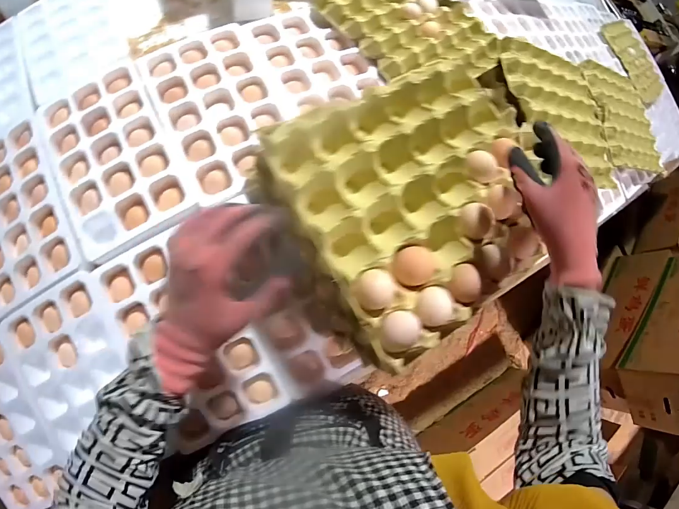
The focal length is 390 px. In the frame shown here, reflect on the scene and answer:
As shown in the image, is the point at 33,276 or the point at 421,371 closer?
the point at 33,276

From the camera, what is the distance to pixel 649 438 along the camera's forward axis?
1.68 meters

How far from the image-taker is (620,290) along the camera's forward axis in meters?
1.26

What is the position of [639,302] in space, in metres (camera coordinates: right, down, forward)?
(1.130, 0.139, 1.115)

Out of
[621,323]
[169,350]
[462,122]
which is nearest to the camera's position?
[169,350]

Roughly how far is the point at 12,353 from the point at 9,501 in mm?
273

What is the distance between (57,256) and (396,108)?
496 mm

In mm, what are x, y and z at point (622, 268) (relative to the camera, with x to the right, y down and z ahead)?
(1255, 23, 1369)

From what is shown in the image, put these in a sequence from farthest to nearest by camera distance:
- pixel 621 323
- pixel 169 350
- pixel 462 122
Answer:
pixel 621 323 > pixel 462 122 > pixel 169 350

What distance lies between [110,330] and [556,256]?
0.54 meters

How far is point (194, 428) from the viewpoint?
0.46 metres

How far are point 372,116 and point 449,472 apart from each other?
1.159 feet

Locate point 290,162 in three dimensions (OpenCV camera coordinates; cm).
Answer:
(-5.0, -9.7, 39.5)

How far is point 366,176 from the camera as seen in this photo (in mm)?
403

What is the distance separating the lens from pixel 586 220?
0.29m

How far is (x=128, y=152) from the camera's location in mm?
486

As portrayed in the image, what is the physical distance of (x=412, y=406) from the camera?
1384 mm

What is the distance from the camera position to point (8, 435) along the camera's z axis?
0.38 meters

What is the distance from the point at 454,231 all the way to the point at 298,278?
22.2 centimetres

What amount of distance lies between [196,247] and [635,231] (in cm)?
210.7

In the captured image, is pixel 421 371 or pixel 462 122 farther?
pixel 421 371

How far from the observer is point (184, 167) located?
0.51 m
